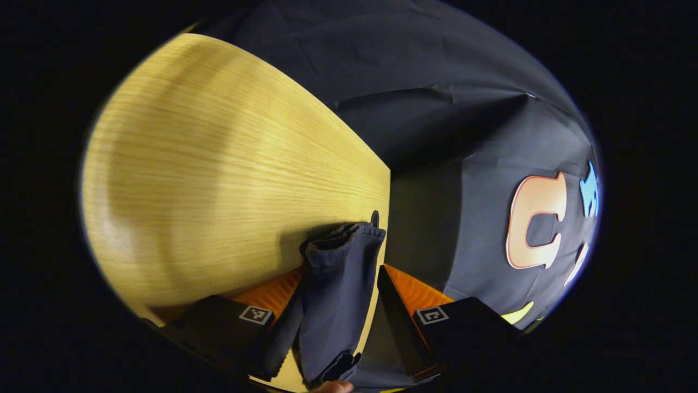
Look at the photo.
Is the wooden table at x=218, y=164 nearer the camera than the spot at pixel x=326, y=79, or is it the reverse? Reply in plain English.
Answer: Going with the wooden table at x=218, y=164.
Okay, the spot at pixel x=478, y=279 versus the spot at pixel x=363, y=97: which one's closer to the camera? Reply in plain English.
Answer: The closer one is the spot at pixel x=478, y=279.
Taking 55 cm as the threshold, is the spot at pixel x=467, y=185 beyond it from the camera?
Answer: No.
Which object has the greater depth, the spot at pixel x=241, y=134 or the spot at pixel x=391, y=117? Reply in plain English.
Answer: The farther one is the spot at pixel x=391, y=117.
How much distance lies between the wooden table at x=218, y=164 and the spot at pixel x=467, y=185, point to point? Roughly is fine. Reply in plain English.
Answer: My estimate is 44 cm.
